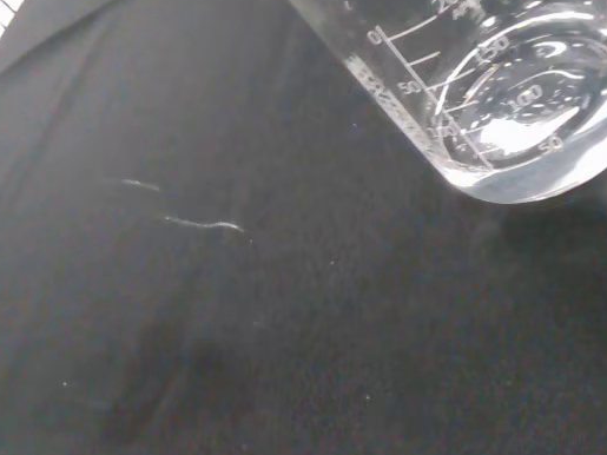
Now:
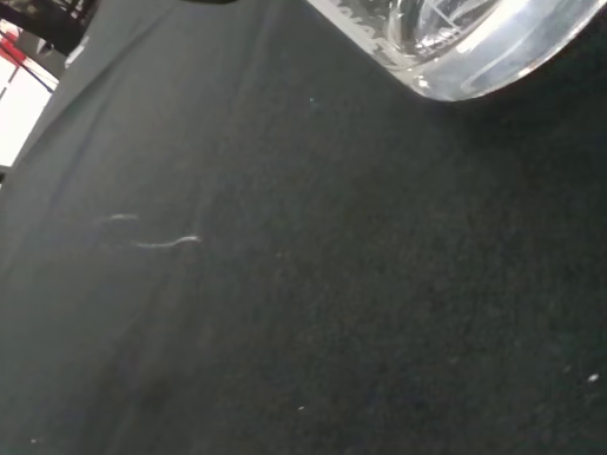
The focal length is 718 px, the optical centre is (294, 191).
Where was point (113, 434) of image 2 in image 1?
[164, 388]
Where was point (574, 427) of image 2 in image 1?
[600, 441]
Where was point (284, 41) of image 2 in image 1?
[319, 57]
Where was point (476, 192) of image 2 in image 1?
[522, 253]
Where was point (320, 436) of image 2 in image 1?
[386, 419]
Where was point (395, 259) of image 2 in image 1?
[449, 291]
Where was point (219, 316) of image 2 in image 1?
[272, 304]
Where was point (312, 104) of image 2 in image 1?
[356, 130]
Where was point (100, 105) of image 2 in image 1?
[87, 54]
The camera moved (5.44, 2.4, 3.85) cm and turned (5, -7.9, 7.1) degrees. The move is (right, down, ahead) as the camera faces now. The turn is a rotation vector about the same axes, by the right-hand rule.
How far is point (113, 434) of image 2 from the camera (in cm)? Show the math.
In image 1: (164, 388)
Lens distortion: small
With the camera's turn undone = (164, 388) rotated by (-5, 7.9, -7.1) degrees = (291, 463)
Disparity in x = 291 - 113 = 178 px
Pixels from centre = 291 - 294 = -3 px
Depth = (focal length * move right - pixels from centre * move ahead) / disparity = (718 * 5.44 - (-3) * 3.85) / 178 = (3905.92 - (-11.55)) / 178 = 3917.47 / 178 = 22.0 cm
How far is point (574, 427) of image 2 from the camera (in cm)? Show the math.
In image 1: (600, 441)
Lens distortion: small
With the camera's turn undone = (600, 441) rotated by (-5, 7.9, -7.1) degrees = (776, 485)
Disparity in x = 776 - 574 = 202 px
Pixels from centre = 776 - 294 = 482 px
Depth = (focal length * move right - pixels from centre * move ahead) / disparity = (718 * 5.44 - 482 * 3.85) / 202 = (3905.92 - 1855.7) / 202 = 2050.22 / 202 = 10.1 cm
